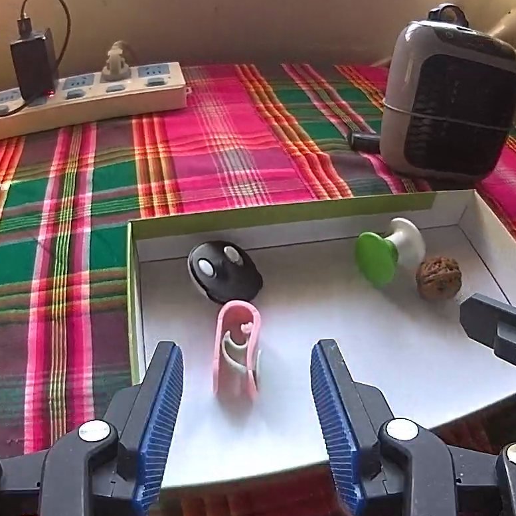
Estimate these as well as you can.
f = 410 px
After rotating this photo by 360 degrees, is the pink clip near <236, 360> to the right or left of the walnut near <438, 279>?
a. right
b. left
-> b
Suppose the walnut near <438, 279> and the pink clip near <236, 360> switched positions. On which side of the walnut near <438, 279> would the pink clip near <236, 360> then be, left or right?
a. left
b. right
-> b
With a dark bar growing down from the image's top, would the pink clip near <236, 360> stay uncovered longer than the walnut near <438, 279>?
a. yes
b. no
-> a
